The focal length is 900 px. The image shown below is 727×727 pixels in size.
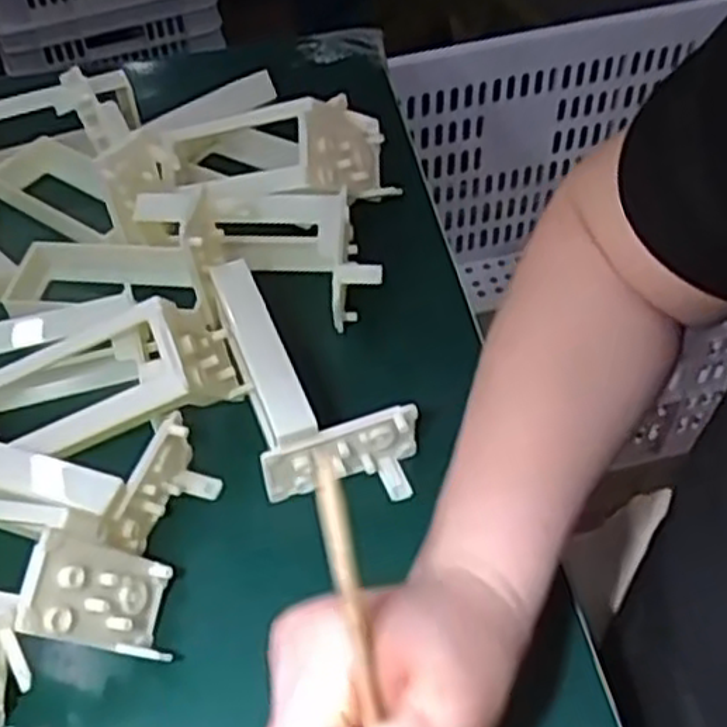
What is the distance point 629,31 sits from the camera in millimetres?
976

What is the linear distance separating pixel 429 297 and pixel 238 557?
0.988 feet

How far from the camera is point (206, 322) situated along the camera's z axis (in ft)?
1.651

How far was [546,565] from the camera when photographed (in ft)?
1.108

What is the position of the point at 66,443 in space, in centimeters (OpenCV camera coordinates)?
(-14.3, 3.9, 42.9)

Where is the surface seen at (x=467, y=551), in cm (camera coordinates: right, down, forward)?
(3.9, 7.0, 33.8)

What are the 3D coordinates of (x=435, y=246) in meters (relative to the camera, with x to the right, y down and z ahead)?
(0.052, -0.085, 0.657)

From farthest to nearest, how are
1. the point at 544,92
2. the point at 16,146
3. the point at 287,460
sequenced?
the point at 544,92 > the point at 16,146 > the point at 287,460

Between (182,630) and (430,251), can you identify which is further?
(430,251)

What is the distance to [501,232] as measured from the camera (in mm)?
1135

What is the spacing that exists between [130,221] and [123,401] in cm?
14.8

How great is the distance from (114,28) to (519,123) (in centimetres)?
66.8

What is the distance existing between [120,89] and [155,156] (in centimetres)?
10.7

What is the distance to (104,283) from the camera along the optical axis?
539mm

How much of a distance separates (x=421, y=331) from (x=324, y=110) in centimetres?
21.8

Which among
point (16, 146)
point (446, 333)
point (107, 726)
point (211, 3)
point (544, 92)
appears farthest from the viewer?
point (211, 3)

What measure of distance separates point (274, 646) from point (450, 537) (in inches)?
3.20

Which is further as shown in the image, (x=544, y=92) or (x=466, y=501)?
(x=544, y=92)

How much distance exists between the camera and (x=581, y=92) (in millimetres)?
1016

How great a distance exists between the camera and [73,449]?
43.3 cm

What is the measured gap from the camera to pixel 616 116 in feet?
3.460

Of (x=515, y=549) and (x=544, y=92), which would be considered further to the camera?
(x=544, y=92)

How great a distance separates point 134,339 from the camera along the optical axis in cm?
44.1
